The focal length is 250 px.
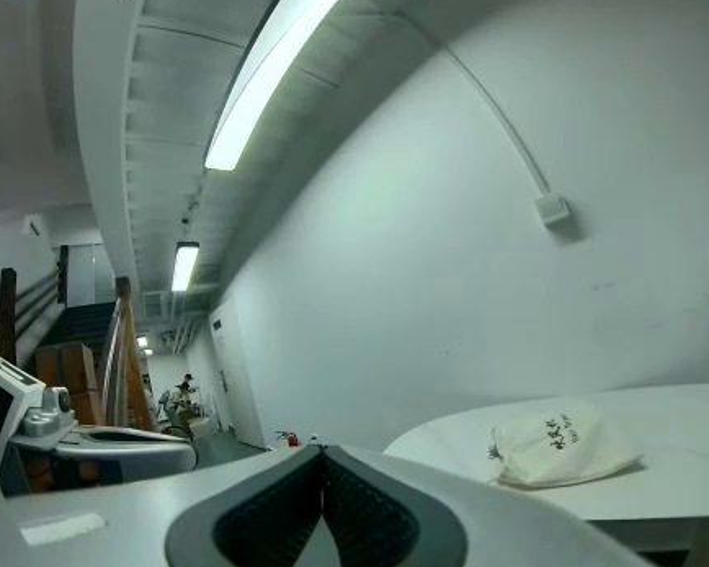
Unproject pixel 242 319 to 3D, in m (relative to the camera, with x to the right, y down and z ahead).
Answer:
(-1.265, 0.384, 2.595)

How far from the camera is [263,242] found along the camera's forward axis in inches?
82.90

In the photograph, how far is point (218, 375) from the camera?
11.843ft

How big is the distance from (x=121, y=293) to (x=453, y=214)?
2992mm

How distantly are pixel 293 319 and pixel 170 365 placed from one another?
14.999ft

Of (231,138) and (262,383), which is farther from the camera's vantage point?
(262,383)

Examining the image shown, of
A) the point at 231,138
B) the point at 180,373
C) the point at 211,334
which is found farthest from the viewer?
the point at 180,373

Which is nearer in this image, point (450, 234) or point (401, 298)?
point (450, 234)

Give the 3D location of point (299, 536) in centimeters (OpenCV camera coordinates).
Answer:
(-1.9, 9.5, 6.3)

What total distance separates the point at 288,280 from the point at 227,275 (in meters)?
1.584

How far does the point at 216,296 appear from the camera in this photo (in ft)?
11.021

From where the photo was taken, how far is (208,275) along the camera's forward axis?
10.627ft

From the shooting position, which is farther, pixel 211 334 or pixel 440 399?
pixel 211 334

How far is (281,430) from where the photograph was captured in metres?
2.059

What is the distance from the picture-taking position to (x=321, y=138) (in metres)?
1.499

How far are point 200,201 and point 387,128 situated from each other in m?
1.671

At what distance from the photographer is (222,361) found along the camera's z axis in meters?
3.185

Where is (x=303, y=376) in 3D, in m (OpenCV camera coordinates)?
(-0.381, 0.691, 1.719)

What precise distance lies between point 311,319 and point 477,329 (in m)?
1.063

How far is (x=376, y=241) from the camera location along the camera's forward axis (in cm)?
121.2

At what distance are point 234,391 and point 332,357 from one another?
7.698 feet

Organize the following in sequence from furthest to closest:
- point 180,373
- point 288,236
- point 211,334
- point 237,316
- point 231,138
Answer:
point 180,373 → point 211,334 → point 237,316 → point 288,236 → point 231,138

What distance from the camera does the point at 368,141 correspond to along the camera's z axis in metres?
1.222
